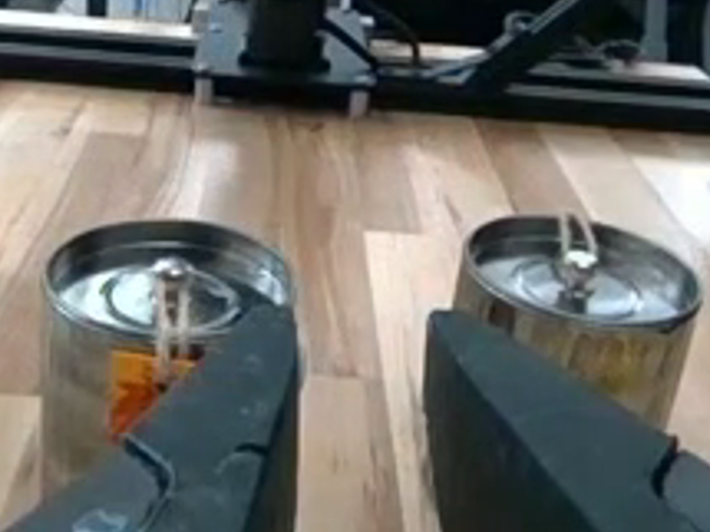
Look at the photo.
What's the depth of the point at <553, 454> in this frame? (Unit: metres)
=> 0.076 m from the camera.
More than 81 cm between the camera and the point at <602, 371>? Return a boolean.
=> False
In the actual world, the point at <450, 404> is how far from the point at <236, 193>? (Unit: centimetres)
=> roughly 53.2 cm
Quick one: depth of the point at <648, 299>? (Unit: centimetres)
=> About 35.7 cm from the camera.
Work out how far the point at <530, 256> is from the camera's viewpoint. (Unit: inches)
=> Approximately 15.1 in.
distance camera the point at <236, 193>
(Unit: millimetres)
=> The camera is 618 mm from the point at <236, 193>.
